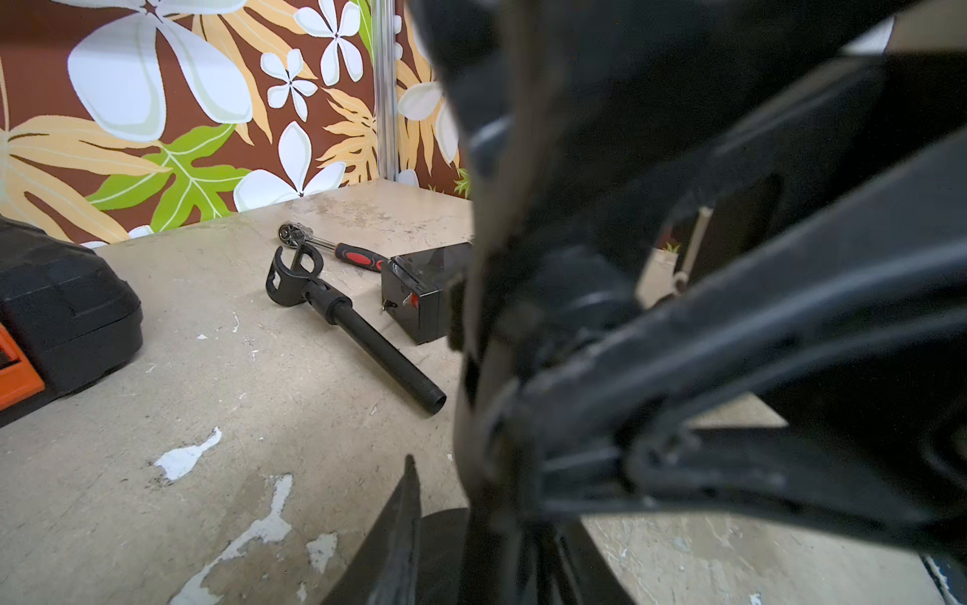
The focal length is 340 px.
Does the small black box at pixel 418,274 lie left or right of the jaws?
Left.
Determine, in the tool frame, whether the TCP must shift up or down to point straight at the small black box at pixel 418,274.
Down.
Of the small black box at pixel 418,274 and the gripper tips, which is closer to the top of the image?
The small black box at pixel 418,274.
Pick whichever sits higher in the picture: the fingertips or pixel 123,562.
The fingertips.
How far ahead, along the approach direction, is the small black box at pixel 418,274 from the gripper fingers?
8.1 inches.
